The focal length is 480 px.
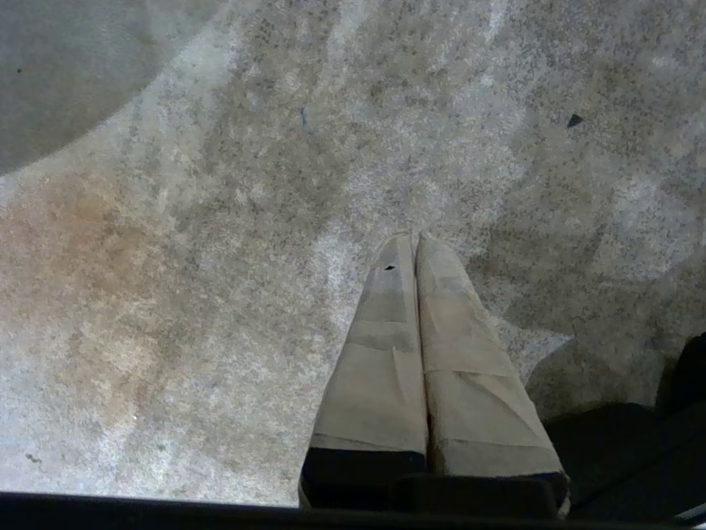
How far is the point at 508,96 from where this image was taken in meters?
0.42

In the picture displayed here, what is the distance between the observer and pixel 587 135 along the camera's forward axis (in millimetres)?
425

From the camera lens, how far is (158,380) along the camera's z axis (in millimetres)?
530

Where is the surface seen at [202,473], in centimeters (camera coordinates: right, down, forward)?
(-17.7, 24.6, 56.0)

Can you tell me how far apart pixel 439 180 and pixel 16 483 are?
0.62 meters

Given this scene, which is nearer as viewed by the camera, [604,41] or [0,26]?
[604,41]

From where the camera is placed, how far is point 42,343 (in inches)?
20.88

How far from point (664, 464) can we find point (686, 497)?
2.8cm

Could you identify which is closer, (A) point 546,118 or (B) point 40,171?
(A) point 546,118

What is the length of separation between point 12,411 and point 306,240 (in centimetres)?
41.1

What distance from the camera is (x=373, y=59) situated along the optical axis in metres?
0.42

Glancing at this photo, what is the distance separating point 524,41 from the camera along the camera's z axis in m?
0.41

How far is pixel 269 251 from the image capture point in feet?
1.57

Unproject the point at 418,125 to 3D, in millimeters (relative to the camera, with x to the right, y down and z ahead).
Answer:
(60, -128, 434)

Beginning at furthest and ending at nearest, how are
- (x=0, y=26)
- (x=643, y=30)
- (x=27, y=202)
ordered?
(x=27, y=202) → (x=0, y=26) → (x=643, y=30)

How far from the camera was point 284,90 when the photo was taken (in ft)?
1.43

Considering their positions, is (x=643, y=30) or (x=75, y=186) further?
(x=75, y=186)

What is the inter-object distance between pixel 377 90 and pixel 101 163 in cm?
27.6

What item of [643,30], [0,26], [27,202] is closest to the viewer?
[643,30]

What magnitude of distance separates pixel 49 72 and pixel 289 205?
25.2 centimetres

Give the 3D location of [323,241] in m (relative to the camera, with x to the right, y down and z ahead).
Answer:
(-0.029, -0.024, 0.471)

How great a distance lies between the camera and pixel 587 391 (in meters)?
0.49

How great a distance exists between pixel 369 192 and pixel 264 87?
135mm
